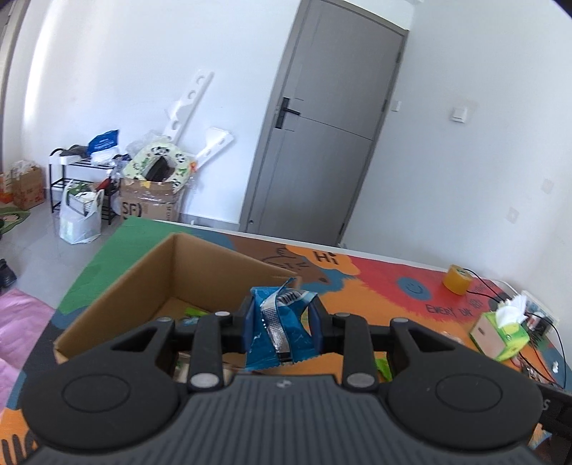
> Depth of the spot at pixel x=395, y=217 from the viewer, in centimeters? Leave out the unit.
155.6
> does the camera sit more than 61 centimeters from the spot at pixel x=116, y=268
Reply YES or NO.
NO
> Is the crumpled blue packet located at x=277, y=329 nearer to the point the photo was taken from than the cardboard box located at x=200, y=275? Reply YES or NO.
YES
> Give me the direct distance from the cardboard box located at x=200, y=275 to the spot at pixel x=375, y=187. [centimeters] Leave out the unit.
176.0
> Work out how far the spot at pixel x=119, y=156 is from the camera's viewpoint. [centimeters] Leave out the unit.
145.2
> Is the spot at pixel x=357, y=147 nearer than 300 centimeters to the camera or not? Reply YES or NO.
YES
